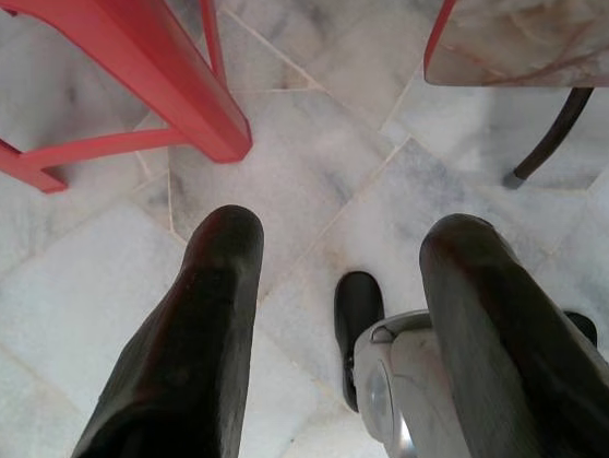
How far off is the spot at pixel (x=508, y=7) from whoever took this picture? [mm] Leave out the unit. 288
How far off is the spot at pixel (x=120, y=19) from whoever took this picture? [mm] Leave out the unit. 331
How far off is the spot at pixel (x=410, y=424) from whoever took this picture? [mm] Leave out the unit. 241
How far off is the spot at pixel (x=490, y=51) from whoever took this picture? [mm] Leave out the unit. 347
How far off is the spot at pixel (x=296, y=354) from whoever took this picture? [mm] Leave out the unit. 647
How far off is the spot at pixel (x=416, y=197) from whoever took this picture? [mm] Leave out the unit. 659
